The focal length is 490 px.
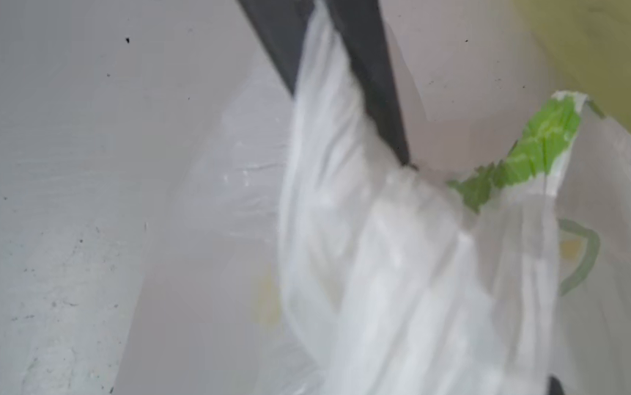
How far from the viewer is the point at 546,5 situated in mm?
426

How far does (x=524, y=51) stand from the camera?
42.1 cm

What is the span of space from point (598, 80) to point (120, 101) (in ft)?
1.269

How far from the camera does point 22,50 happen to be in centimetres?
41.8

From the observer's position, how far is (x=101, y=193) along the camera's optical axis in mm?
387

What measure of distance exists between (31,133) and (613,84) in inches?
17.67

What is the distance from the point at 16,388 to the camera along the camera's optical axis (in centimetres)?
35.7

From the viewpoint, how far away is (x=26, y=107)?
0.406 m

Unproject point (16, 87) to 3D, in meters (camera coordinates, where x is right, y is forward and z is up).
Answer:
(-0.190, 0.411, 0.075)

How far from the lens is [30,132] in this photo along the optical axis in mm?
401

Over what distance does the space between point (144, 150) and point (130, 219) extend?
0.045 m

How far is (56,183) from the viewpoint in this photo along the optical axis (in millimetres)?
390

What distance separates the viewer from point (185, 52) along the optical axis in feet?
1.368

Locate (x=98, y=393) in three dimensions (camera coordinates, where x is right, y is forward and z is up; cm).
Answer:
(-11.3, 35.3, -10.0)

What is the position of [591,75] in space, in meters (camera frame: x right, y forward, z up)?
(0.251, 0.398, 0.103)
